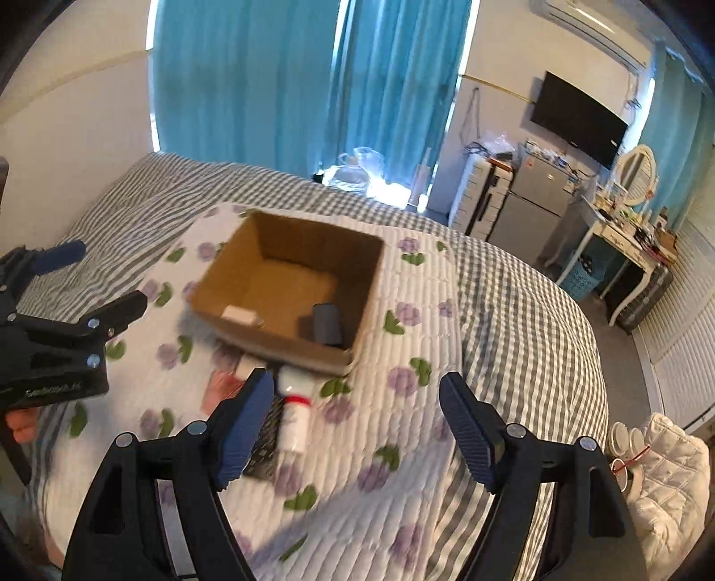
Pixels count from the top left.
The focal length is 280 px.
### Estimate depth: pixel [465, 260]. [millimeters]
Maybe 557 millimeters.

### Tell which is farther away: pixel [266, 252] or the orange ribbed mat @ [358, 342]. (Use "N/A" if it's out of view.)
N/A

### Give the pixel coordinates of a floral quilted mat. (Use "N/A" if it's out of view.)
[402, 402]

